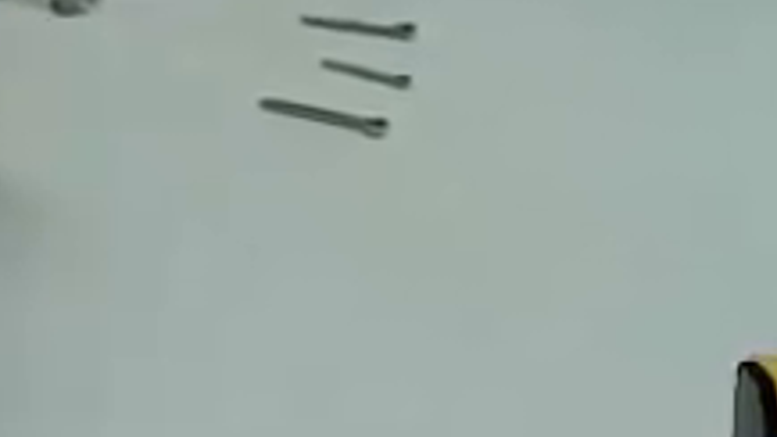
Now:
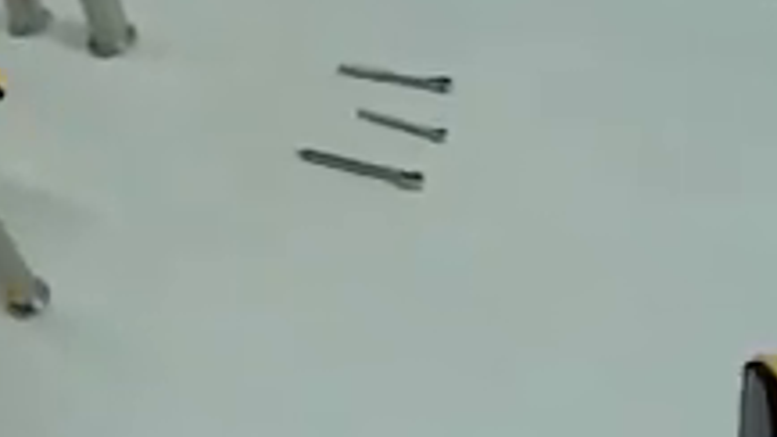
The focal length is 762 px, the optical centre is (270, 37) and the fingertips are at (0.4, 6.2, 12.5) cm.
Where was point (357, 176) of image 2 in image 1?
[321, 125]
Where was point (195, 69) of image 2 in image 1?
[159, 24]
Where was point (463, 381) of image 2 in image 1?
[433, 333]
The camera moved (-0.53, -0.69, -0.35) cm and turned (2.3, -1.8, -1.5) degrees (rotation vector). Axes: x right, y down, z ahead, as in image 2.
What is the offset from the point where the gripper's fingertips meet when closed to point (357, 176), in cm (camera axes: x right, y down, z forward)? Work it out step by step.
Match in image 1: (321, 125)
Lens distortion: too large to triangulate
Depth ≈ 29.2 cm
Right of the camera = (x - centre x) * depth / focal length = (357 - 270) * 29.2 / 762 = 3.3 cm
Down from the camera = (y - centre y) * depth / focal length = (176 - 37) * 29.2 / 762 = 5.3 cm
From the fingertips = (right, down, depth) - fingertips = (3.3, 5.3, 29.2) - (0.4, 6.2, 12.5) = (2.9, -0.9, 16.7) cm
Between the fingers? no
